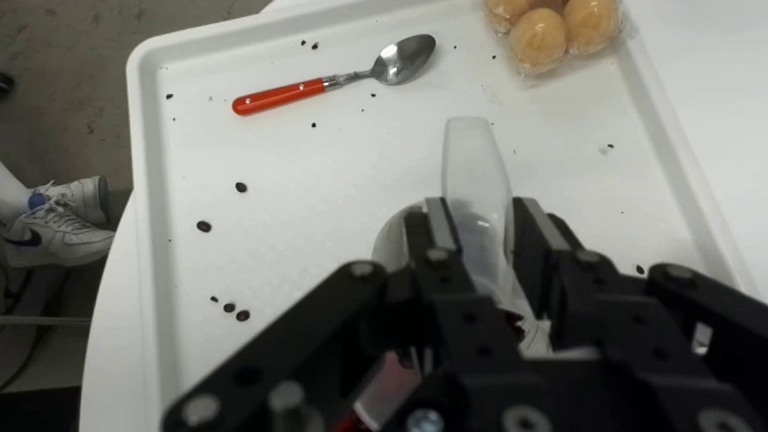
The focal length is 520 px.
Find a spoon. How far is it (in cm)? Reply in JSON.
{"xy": [284, 94], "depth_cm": 46.3}
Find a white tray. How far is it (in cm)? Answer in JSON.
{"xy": [147, 220], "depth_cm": 43.0}
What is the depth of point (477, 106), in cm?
45.4
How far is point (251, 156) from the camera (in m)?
0.46
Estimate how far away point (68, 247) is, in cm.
102.3
